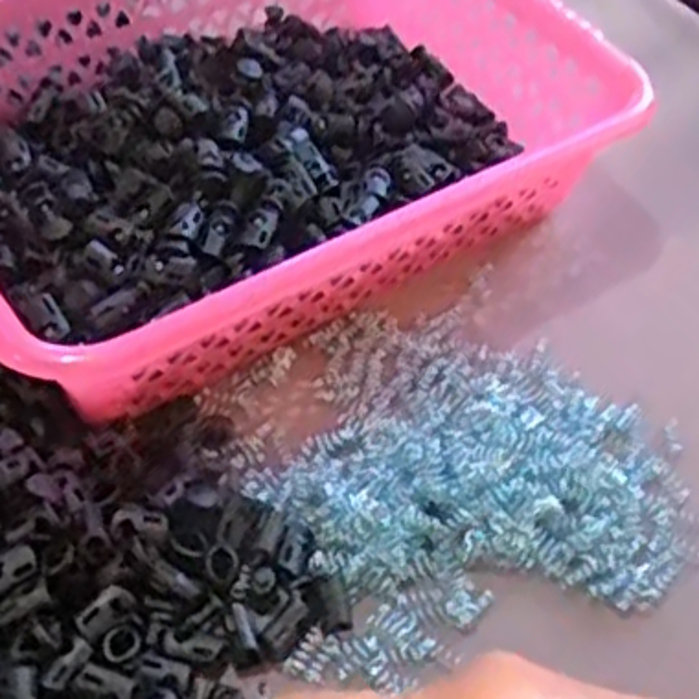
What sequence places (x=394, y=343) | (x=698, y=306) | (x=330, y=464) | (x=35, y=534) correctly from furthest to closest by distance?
1. (x=698, y=306)
2. (x=394, y=343)
3. (x=330, y=464)
4. (x=35, y=534)

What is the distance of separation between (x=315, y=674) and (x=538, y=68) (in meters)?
0.31

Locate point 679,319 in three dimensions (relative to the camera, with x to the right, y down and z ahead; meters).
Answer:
(0.154, -0.014, 0.497)

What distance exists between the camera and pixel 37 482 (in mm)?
369

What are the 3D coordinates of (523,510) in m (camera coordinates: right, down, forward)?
(0.065, 0.060, 0.398)

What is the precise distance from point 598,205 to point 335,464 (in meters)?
0.22

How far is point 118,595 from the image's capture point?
354 millimetres

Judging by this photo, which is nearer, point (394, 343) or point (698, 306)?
point (394, 343)

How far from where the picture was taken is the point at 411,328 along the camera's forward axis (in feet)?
1.54

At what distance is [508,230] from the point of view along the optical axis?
1.639ft

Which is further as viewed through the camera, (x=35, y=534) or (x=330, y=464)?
(x=330, y=464)

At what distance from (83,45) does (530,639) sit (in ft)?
1.11

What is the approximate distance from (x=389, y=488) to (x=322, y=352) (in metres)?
0.08

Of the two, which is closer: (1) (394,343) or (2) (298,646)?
(2) (298,646)

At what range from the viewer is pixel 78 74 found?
515 mm

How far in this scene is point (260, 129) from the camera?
488mm

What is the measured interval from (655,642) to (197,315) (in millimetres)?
205

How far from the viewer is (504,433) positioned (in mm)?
421

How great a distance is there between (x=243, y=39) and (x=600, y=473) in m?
0.27

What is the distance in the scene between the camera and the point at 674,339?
0.48 metres

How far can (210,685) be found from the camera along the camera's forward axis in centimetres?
35.6

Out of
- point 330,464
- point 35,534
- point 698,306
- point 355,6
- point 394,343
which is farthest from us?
point 355,6

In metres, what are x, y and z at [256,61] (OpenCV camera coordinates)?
(-0.045, -0.140, 0.523)
